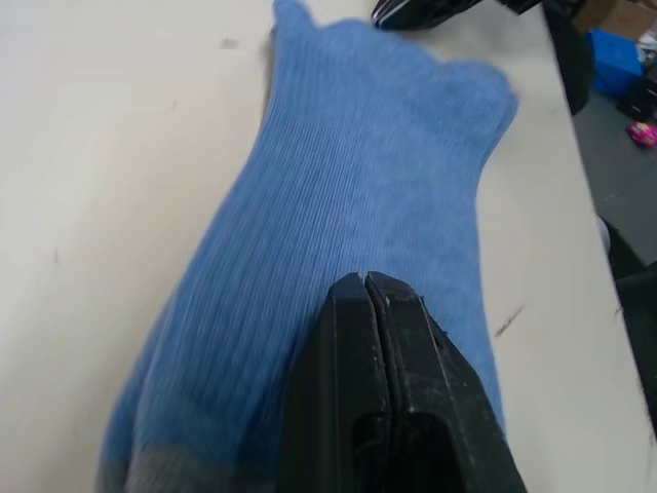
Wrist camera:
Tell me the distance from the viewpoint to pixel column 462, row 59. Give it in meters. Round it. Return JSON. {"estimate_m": 0.20}
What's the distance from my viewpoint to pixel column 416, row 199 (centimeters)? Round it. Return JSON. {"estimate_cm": 13}
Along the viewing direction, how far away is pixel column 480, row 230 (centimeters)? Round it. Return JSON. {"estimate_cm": 13}
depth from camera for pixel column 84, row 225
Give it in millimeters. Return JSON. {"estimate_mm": 107}
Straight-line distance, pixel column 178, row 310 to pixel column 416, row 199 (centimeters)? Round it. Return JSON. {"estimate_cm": 8}
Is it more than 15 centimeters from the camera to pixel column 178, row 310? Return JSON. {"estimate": false}
